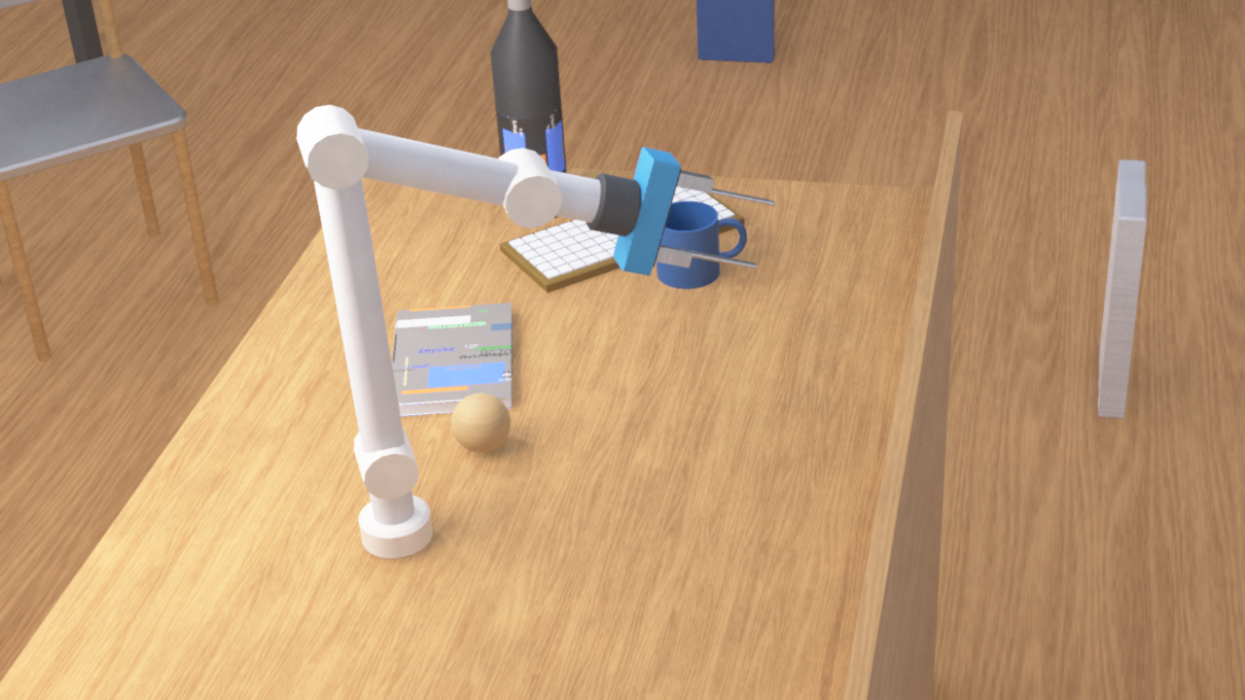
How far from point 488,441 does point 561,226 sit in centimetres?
50.7

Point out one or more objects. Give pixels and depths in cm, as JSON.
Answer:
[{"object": "mug", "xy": [695, 235], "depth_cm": 236.9}, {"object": "bottle", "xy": [528, 87], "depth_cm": 246.8}]

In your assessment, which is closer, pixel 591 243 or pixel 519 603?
pixel 519 603

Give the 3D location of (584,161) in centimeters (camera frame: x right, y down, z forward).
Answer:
(-9.5, -46.5, 469.3)

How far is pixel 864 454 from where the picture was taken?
2.098m

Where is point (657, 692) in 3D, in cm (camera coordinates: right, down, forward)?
(3.3, 32.5, 179.9)

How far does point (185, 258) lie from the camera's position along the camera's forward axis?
172.92 inches

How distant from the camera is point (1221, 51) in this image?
5.038 meters

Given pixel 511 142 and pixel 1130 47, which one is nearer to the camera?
pixel 511 142

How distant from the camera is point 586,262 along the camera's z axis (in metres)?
2.447

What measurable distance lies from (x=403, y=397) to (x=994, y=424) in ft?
5.807

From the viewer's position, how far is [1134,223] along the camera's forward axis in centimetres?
344.0

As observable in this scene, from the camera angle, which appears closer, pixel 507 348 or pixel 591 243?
pixel 507 348

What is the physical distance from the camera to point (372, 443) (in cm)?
192.1

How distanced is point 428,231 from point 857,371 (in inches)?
26.04

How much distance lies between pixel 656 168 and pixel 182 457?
0.679 meters

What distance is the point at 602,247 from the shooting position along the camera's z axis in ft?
8.134

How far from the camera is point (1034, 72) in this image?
196.34 inches
